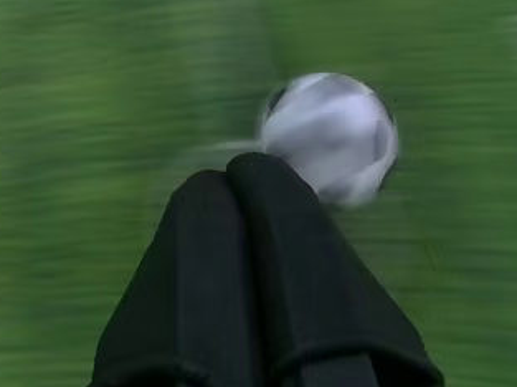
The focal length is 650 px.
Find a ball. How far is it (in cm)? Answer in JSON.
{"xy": [332, 136], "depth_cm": 11.6}
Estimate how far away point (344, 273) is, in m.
0.067
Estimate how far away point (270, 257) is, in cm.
6.8
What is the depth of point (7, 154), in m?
0.122
